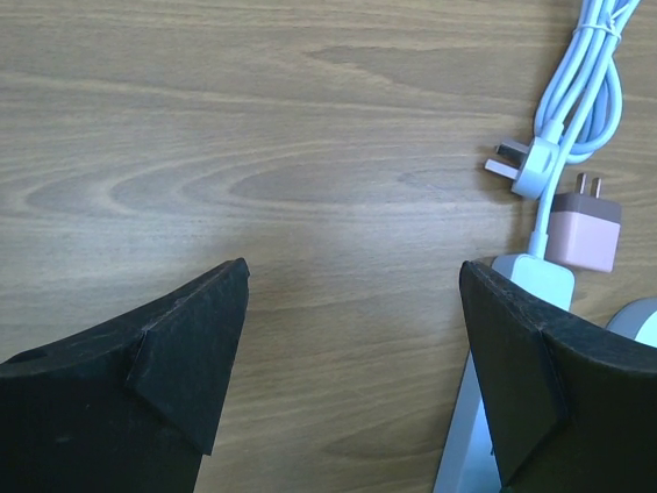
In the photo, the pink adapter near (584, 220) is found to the right of the gripper.
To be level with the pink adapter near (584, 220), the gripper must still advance 92 mm.
